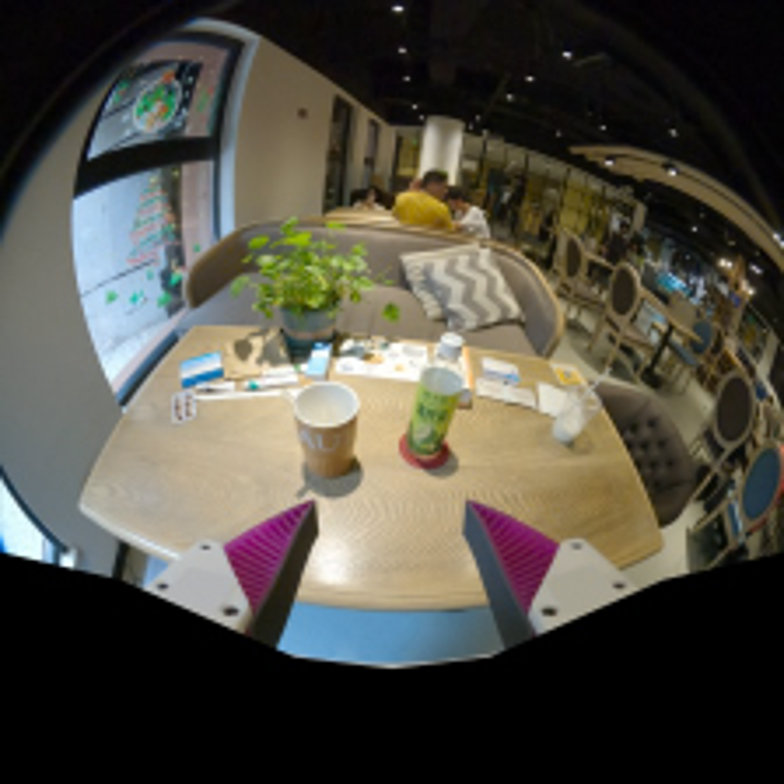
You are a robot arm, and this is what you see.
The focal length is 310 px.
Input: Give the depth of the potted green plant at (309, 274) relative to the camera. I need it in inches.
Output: Depth: 22.7 inches.
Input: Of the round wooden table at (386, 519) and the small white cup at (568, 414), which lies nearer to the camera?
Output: The round wooden table is closest.
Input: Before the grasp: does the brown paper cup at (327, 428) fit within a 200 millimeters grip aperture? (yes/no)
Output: yes
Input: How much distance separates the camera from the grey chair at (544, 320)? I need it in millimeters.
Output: About 1264 millimeters.
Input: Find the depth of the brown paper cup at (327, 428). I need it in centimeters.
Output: I'd say 37.2 centimeters.
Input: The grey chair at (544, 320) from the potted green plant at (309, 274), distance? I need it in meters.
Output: About 1.107 meters.
